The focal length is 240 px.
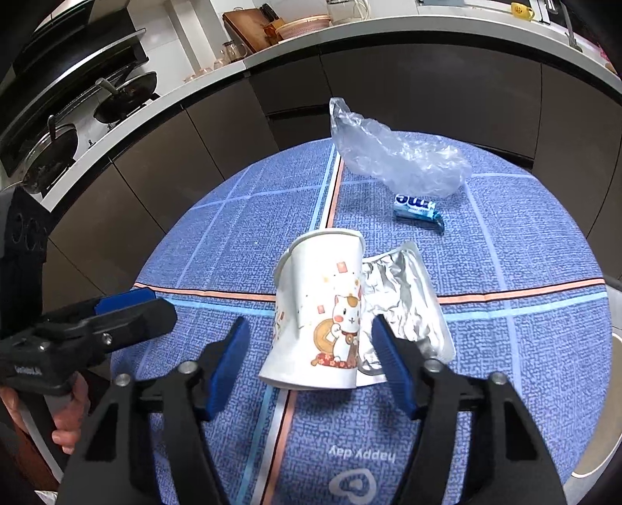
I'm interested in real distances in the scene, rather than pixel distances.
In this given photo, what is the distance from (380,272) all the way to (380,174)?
8.3cm

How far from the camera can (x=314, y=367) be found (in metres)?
0.098

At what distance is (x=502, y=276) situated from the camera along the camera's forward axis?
139 millimetres

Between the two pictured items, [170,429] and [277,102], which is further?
[277,102]

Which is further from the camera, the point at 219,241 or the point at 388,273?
the point at 219,241

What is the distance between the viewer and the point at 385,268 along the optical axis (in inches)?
6.66

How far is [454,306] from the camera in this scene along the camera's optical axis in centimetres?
14.2

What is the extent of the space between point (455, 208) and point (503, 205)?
0.057m

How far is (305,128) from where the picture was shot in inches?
33.63

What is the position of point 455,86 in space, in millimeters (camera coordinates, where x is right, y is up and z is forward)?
(391, 470, 437)

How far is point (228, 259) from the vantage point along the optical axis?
243 mm

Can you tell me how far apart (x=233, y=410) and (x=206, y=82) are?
932 mm

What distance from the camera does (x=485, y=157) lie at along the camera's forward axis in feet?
0.757

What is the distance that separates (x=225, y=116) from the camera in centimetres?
75.2

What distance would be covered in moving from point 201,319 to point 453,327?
0.681 feet

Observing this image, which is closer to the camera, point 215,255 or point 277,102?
point 215,255

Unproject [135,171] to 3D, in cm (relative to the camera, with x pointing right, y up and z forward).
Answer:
(-54.5, 26.9, 55.6)
